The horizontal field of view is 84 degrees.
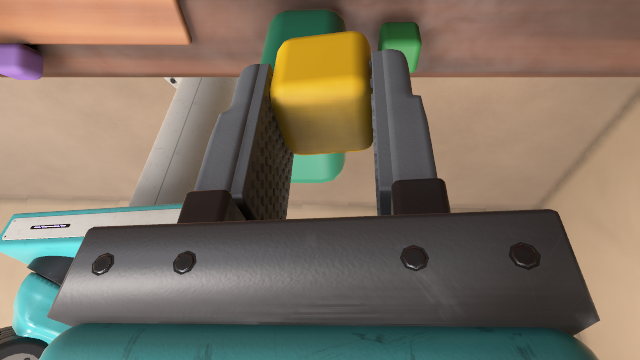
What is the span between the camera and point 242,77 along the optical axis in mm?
113

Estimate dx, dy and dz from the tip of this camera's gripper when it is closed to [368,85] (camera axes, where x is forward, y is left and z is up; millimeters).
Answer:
(-23, -11, 0)

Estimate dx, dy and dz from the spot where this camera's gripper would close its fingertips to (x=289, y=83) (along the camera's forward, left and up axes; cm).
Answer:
(-2.2, 1.2, 0.1)

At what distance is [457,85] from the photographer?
1.335 m

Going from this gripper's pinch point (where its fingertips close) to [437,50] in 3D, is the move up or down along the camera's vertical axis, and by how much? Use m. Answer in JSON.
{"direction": "up", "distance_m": 0.093}

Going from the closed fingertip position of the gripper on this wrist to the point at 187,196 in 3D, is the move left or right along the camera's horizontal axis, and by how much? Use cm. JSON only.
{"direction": "left", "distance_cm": 3.5}

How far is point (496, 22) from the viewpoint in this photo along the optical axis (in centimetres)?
31.1

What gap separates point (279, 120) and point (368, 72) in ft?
0.103

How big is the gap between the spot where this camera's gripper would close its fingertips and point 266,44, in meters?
0.177

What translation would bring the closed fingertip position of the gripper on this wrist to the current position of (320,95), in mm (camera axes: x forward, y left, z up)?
(-23, 3, -3)

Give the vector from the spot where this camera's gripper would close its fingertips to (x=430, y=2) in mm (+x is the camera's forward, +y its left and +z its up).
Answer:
(172, -90, 120)

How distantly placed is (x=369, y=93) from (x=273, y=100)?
2.9 cm

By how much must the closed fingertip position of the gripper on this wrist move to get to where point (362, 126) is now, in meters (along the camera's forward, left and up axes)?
(-0.014, -0.011, -0.011)

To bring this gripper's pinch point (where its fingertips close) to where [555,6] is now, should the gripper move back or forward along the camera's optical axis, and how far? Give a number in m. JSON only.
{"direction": "forward", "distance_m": 0.169}

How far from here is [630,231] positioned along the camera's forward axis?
4.430 ft

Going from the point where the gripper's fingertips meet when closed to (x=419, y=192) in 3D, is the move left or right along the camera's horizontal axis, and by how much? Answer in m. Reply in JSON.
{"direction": "right", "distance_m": 0.018}

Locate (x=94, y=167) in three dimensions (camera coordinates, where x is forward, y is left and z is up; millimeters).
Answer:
(1884, 1185, 66)

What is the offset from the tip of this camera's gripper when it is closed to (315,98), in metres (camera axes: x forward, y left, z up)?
(-0.023, 0.004, -0.004)

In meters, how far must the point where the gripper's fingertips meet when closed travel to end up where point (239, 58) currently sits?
0.258

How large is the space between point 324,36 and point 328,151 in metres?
0.038
